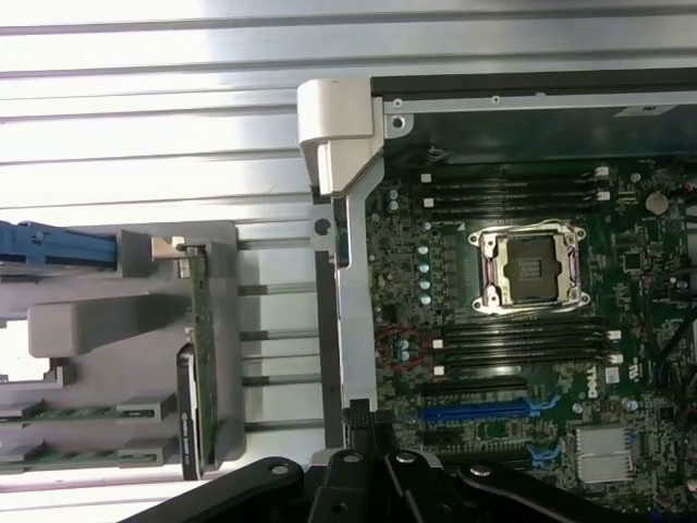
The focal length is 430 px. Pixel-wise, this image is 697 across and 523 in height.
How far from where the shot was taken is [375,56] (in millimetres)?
382

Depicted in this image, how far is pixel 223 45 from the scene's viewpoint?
380 mm

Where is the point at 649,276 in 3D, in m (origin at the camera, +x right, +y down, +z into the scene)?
(0.262, 0.008, 0.368)

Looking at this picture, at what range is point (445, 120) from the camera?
231 mm

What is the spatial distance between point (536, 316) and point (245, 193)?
273 millimetres

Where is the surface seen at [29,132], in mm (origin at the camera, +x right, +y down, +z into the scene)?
(-281, -119, 374)

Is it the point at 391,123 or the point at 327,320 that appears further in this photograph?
the point at 327,320

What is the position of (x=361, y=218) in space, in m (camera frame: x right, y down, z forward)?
(0.007, -0.025, 0.227)

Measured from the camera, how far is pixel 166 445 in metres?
0.347

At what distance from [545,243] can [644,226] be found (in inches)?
3.61

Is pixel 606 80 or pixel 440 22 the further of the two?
pixel 440 22

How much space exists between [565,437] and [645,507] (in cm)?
9.3

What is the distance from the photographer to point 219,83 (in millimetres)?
380

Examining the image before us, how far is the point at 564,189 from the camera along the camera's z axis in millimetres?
365

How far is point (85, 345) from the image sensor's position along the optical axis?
23.6 centimetres

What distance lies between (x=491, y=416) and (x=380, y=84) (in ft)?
0.928

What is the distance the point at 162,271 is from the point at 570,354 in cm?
35.5

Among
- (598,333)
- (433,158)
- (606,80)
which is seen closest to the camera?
(606,80)

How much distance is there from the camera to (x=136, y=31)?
37.9 centimetres

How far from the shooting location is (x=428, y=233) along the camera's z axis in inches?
14.35

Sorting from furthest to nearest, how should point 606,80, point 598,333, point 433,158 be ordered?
1. point 598,333
2. point 433,158
3. point 606,80

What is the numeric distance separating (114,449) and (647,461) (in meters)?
0.456
